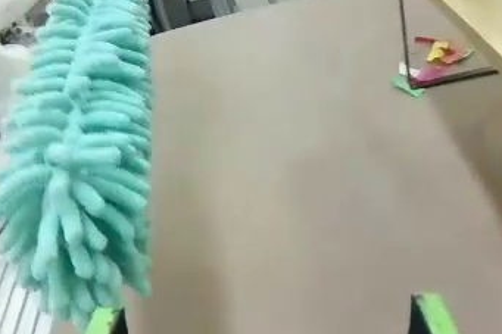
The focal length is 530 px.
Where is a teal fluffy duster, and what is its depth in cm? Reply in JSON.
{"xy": [74, 180], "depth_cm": 19.8}
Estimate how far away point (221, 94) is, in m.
0.72
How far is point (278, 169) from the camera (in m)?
0.56
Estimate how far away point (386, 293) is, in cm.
39.6
